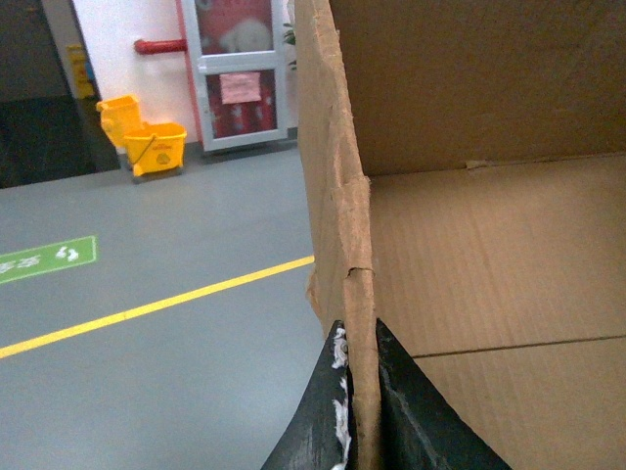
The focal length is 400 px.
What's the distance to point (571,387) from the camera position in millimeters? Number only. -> 254
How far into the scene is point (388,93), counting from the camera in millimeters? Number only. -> 262
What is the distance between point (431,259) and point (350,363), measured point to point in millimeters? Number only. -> 237
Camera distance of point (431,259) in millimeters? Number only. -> 304
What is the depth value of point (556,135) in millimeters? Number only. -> 311
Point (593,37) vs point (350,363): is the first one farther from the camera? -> Yes.
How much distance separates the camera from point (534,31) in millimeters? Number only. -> 227
